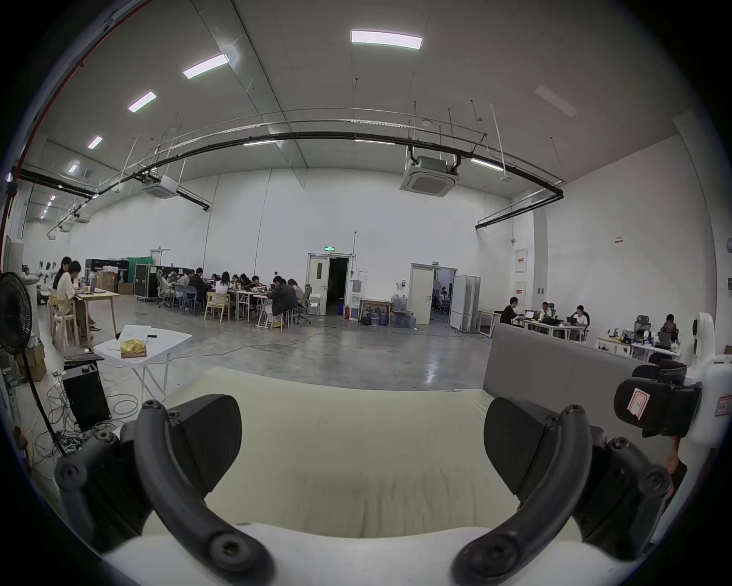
Q: Hey, which is nearer the camera, point (185, 313) or point (418, 145)?
A: Of point (185, 313) and point (418, 145), the camera is closer to point (418, 145).
Q: Need the farther of point (344, 201) and point (474, 163) from the camera.
A: Of point (344, 201) and point (474, 163), the one farther from the camera is point (344, 201).
Q: Point (211, 254) from point (185, 313), distance?
A: The distance of point (211, 254) from point (185, 313) is about 10.6 ft.
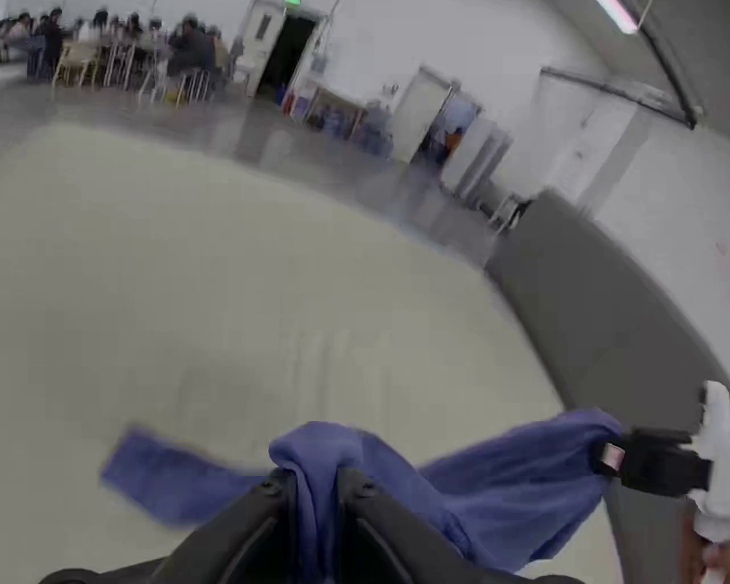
Q: Hey, which is nearer the camera, point (351, 111) or point (425, 328)?
A: Of point (351, 111) and point (425, 328), the camera is closer to point (425, 328).
Q: Need the farther of point (84, 137) and point (311, 384) from the camera.
A: Of point (84, 137) and point (311, 384), the one farther from the camera is point (84, 137).
Q: Point (311, 384) from point (396, 68), distance?
A: The distance of point (311, 384) from point (396, 68) is about 23.6 ft.
